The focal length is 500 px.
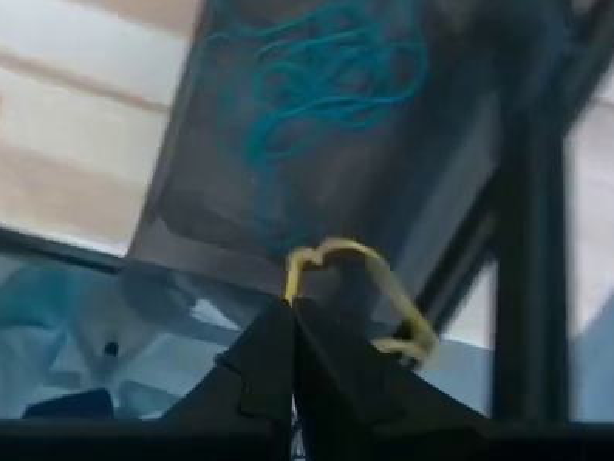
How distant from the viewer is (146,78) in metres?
0.265

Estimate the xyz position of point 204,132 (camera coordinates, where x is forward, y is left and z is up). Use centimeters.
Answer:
(28.4, 5.9, 5.7)

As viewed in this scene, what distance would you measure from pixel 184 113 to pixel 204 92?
17 millimetres

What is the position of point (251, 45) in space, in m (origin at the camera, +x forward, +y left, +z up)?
(0.266, 0.030, 0.099)

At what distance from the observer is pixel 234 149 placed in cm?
29.2

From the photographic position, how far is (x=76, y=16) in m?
0.244

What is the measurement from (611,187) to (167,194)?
28.4 cm

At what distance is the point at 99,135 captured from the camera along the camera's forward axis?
27.6cm

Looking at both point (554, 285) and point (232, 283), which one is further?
point (232, 283)

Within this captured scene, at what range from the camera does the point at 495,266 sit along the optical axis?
20.6 cm

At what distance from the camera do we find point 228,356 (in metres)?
0.076

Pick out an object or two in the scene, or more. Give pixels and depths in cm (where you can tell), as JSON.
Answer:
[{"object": "yellow band", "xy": [348, 265]}, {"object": "dark grey bin", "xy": [334, 119], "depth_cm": 29.4}]

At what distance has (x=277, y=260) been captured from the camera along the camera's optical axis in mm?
334

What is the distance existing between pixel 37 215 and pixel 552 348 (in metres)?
0.278

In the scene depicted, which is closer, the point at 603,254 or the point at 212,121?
the point at 212,121

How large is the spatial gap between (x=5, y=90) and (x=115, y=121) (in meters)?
0.061

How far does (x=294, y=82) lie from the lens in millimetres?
279
